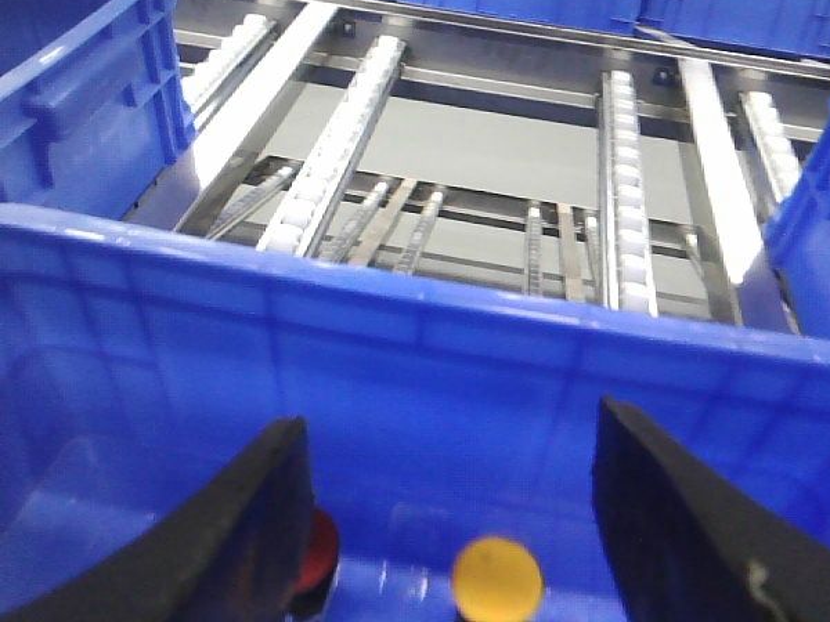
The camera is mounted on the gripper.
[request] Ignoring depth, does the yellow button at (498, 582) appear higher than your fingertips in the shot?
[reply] No.
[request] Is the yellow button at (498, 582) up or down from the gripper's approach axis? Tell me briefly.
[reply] Move down.
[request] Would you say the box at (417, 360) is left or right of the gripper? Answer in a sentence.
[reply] Horizontally, the box at (417, 360) is offset from the gripper to the left.
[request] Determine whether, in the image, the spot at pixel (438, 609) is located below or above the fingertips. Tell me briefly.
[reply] In the image, the spot at pixel (438, 609) is below the fingertips.
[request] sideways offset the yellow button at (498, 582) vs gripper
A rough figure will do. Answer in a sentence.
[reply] The side offset from the fingertips to the yellow button at (498, 582) works out to 2 centimetres right.
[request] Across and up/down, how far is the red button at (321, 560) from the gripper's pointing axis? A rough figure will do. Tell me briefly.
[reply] It's 5 centimetres left and 14 centimetres down.
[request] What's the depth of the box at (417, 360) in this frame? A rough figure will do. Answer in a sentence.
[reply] The distance from the camera to the box at (417, 360) is 31 centimetres.
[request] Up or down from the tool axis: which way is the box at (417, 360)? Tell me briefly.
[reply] Move the gripper down.
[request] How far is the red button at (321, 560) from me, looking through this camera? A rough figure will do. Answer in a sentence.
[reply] The camera sees the red button at (321, 560) at a depth of 29 centimetres.
